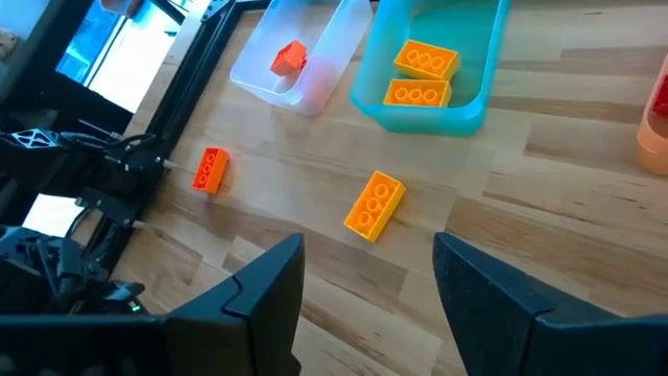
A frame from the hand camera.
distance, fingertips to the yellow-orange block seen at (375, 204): 9.4 inches
